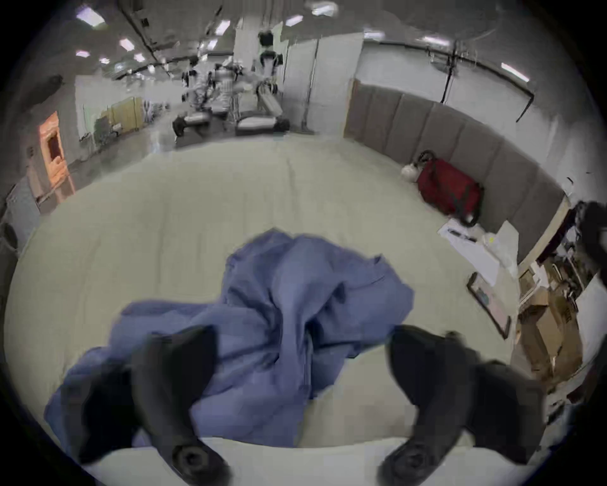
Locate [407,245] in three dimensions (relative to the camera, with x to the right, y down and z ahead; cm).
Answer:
(20.5, 0.3, 31.8)

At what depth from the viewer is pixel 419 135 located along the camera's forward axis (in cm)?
57.2

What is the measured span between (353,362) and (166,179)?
1.946ft

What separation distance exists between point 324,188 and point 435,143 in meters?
0.565

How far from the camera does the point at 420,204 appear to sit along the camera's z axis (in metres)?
0.464

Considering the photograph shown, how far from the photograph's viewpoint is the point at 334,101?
6.780 ft

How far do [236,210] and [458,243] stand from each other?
1.754ft

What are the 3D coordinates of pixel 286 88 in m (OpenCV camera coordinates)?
(-0.351, -3.146, 2.752)

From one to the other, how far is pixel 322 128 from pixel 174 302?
9.995 feet

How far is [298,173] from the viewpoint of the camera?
1.537ft

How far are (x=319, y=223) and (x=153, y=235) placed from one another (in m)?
0.307

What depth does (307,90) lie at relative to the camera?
7.785 feet

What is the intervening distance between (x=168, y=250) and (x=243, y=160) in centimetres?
38.8

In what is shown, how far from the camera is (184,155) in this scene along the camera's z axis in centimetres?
53.4

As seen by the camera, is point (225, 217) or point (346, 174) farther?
point (346, 174)

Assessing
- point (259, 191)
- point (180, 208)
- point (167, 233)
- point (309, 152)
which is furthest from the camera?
point (309, 152)

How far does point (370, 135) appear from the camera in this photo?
31.14 inches

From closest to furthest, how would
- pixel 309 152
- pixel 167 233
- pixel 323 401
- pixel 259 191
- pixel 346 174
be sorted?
pixel 323 401 → pixel 167 233 → pixel 259 191 → pixel 346 174 → pixel 309 152

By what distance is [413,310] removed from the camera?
8.65 inches

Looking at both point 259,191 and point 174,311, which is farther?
point 259,191

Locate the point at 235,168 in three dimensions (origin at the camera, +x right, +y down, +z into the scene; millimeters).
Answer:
(-194, -214, 458)

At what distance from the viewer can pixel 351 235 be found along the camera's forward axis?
31.2 centimetres

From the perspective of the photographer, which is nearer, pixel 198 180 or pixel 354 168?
pixel 198 180
